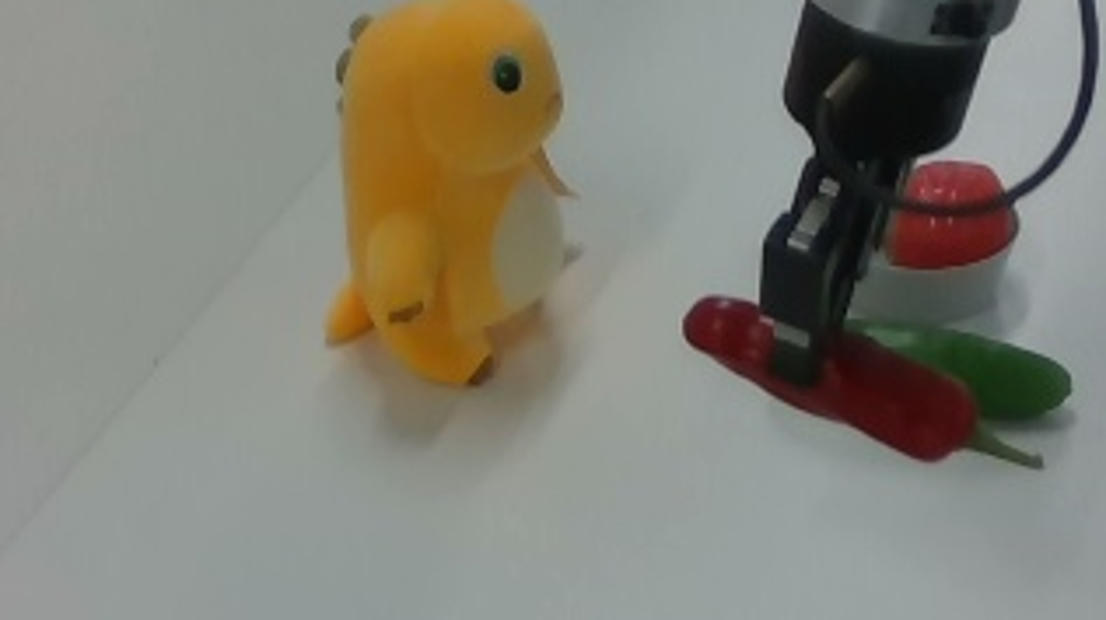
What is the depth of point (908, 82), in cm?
82.8
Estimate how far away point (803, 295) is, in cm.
87.4
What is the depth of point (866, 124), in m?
0.84
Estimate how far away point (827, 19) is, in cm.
84.5
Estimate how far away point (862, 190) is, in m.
0.87
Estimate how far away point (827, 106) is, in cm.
84.6
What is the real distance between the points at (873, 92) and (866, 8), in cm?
3.8
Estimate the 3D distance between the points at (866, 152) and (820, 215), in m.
0.03
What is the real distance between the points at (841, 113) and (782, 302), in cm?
9.0
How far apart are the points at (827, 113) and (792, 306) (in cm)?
8.7
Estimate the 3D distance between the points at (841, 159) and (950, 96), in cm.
4.8
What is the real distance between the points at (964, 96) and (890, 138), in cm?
3.5
